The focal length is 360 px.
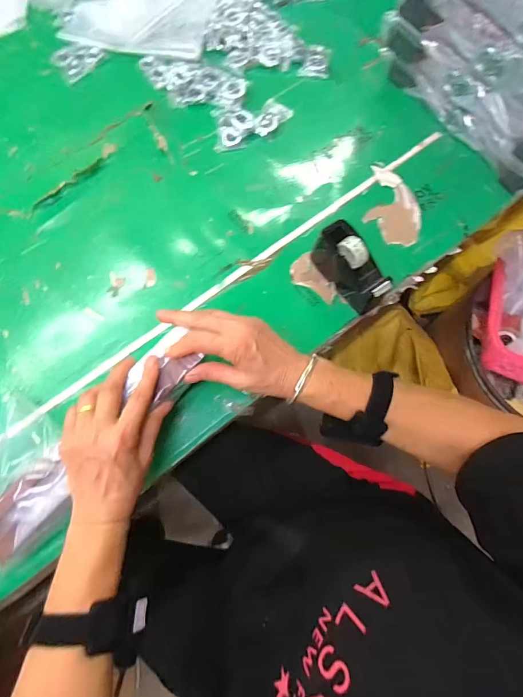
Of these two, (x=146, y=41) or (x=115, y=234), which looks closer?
(x=115, y=234)

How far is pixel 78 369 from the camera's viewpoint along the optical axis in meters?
0.46

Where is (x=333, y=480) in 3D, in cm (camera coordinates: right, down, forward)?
(9.8, 17.9, 48.5)

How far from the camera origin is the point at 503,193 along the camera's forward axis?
514 mm

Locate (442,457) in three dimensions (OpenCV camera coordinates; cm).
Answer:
(17.5, 10.6, 34.7)

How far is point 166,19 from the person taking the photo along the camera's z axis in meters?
0.61

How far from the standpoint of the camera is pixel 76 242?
508 mm

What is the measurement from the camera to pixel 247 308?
0.49 meters

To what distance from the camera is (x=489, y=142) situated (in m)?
0.52

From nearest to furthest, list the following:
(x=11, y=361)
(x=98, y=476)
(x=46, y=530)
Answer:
(x=98, y=476), (x=46, y=530), (x=11, y=361)

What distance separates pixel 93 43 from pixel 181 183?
0.32 meters

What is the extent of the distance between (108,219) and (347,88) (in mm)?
452

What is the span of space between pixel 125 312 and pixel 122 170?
0.22m

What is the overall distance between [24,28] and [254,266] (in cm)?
61.2

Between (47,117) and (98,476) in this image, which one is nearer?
(98,476)

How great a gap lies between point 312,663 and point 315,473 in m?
0.29

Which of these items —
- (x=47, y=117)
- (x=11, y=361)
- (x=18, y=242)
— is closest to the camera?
(x=11, y=361)

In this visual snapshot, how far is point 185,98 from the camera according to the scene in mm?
567

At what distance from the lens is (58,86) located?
0.58 metres

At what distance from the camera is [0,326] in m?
0.48

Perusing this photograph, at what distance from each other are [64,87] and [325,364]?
62.0 centimetres

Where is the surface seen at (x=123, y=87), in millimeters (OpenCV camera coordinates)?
(-224, -424, 581)
